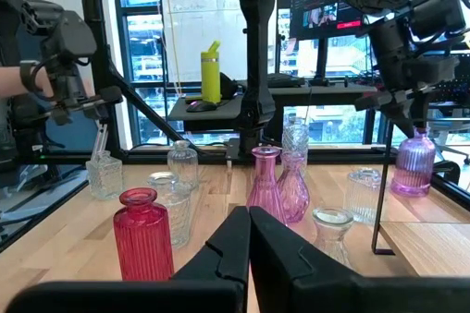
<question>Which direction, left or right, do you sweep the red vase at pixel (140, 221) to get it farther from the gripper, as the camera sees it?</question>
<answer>left</answer>
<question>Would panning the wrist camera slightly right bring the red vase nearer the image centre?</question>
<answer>no</answer>
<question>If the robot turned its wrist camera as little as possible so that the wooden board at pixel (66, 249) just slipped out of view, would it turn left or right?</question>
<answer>right</answer>
